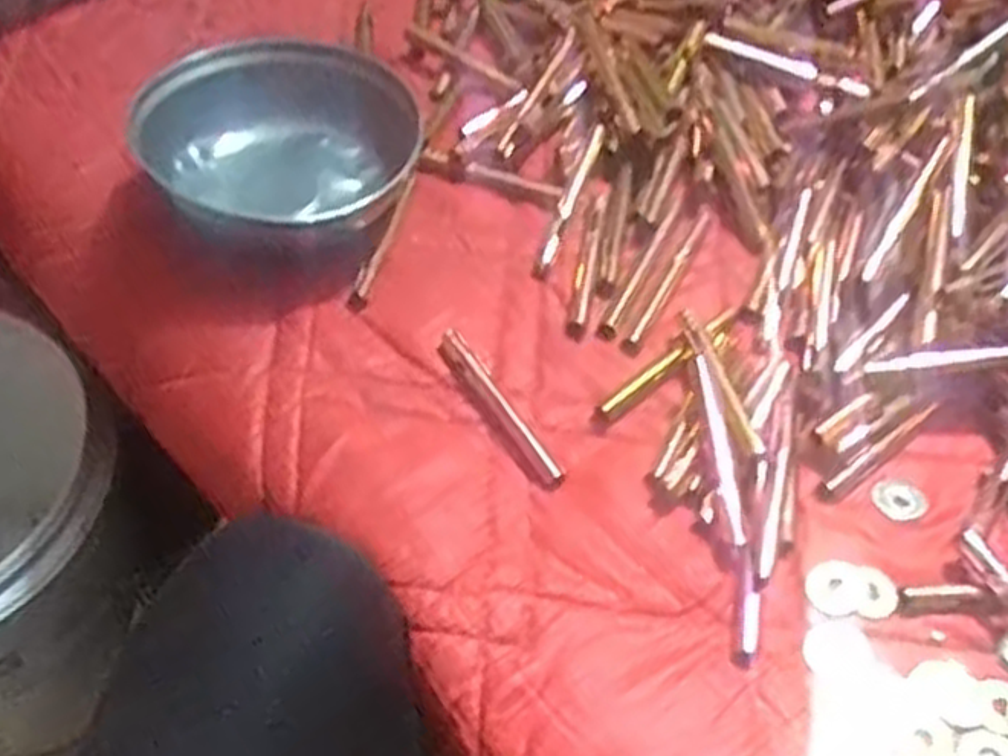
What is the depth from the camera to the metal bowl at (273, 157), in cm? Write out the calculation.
Opposite edges: (127, 144), (423, 144)
Physical span across the line of sight ≈ 14.9 cm
Span in the image = 423 - 127 = 296 px
Focal length ≈ 1070 px
Distance = focal length × physical span / span in the image = 1070 × 14.9 / 296 = 53.9 cm
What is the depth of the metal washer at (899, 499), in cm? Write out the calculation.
Opposite edges: (872, 501), (927, 501)
Physical span across the line of sight ≈ 2.3 cm
Span in the image = 927 - 872 = 55 px
Distance = focal length × physical span / span in the image = 1070 × 2.3 / 55 = 44.7 cm
